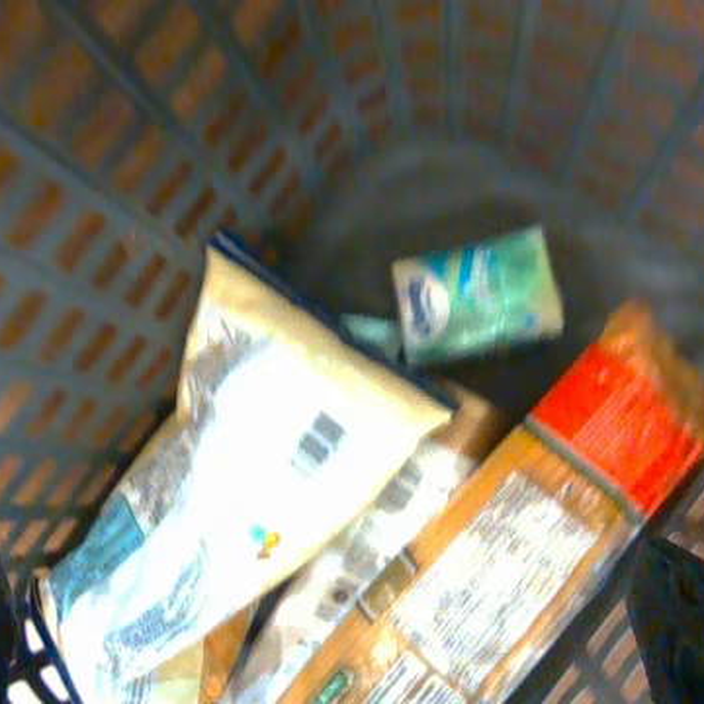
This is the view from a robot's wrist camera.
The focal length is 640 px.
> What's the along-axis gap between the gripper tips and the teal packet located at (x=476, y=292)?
Looks like 8.5 inches.
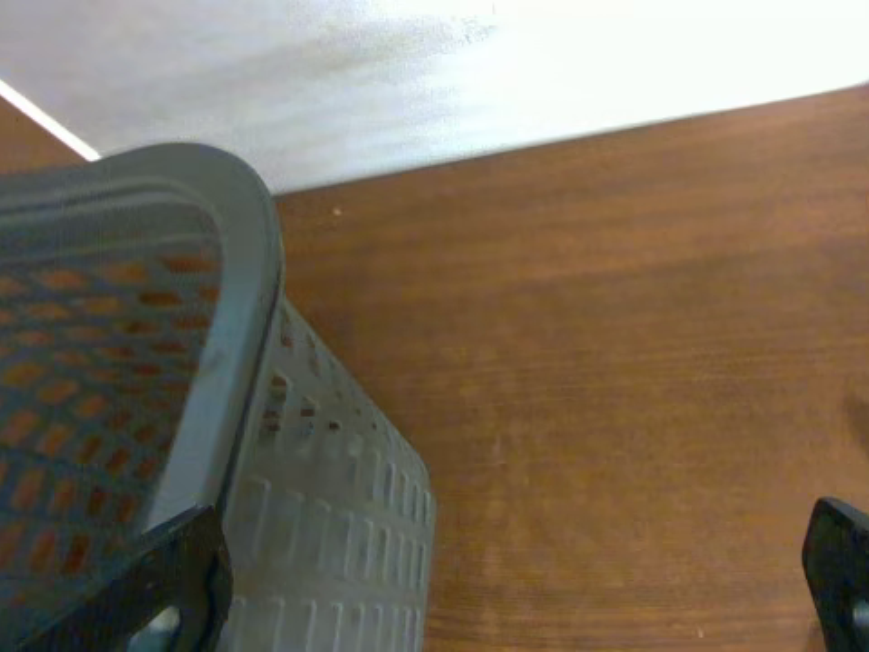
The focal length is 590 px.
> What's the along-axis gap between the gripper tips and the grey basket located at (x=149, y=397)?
Looks like 10.1 inches.
